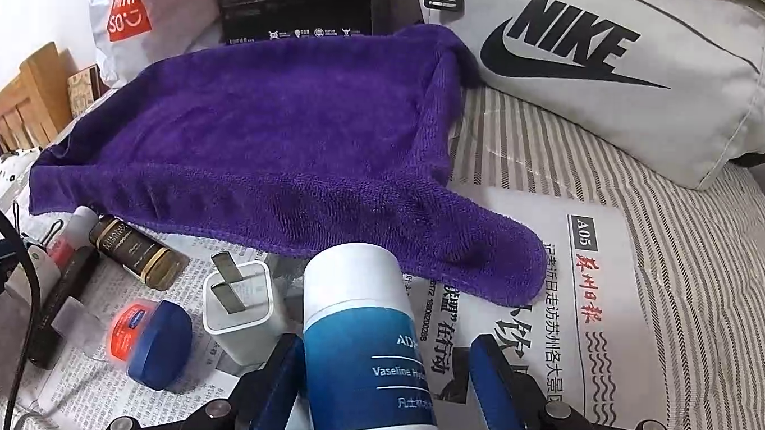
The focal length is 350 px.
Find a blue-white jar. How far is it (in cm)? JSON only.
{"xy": [368, 392], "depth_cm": 8.2}
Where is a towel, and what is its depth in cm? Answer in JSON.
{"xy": [287, 146], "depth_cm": 20.3}
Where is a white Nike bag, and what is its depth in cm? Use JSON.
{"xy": [614, 24], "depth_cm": 15.6}
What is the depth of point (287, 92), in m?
0.258
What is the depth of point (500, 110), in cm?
24.3
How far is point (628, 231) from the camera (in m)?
0.149
